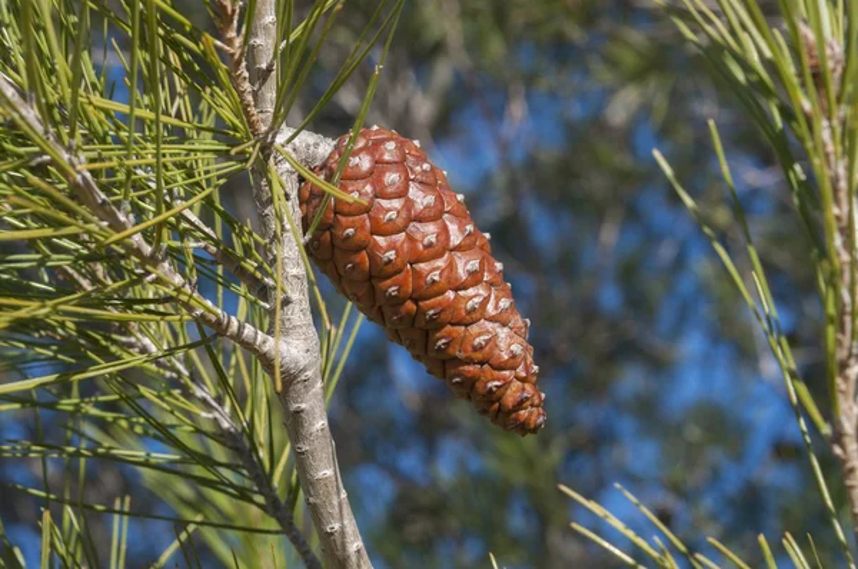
The camera sees the brown pine cone seen at <426, 273> at a depth of 0.346 metres.
Along the camera's viewing axis, the surface at <275, 295> is 0.328 metres out.
Looking through the camera, the surface at <468, 330> is about 0.352 metres away.
The camera depth at the surface at <425, 300> is 0.346 metres.
The camera is separated from the surface at <342, 258> by 0.344 metres.
